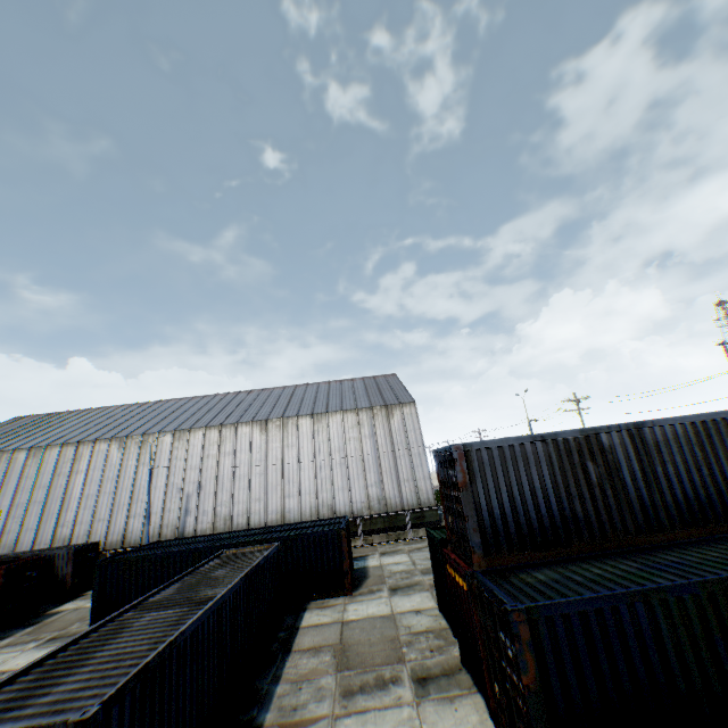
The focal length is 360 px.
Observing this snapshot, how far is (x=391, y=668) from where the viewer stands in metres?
10.7

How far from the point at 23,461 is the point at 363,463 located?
30987mm

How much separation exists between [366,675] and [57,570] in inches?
1000

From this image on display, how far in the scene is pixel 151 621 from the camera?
27.5 feet

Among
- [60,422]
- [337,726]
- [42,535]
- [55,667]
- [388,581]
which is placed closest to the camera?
[55,667]

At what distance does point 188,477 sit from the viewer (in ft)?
106

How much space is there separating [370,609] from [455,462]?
395 inches

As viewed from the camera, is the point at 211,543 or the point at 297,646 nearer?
the point at 297,646

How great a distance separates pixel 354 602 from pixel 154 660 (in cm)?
1205

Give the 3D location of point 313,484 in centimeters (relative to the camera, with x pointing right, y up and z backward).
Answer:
(-443, -1051, -3188)

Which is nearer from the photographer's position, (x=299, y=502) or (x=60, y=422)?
(x=299, y=502)

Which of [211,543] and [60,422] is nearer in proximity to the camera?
[211,543]

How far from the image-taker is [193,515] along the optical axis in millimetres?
30703

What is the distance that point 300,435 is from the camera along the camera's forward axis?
34031 millimetres

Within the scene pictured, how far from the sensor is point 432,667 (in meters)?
10.5

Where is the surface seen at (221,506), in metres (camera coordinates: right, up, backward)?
(-12.17, -12.17, -31.03)

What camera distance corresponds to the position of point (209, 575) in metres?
12.3

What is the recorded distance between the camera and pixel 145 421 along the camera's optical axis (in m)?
38.2

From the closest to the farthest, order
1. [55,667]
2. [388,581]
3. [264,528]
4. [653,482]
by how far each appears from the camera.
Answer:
[55,667] < [653,482] < [388,581] < [264,528]

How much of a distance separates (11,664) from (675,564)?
901 inches

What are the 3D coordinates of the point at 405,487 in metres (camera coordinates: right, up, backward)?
(3.61, -10.72, -31.62)

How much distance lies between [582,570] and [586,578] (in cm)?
56

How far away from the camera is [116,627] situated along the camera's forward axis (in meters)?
8.30
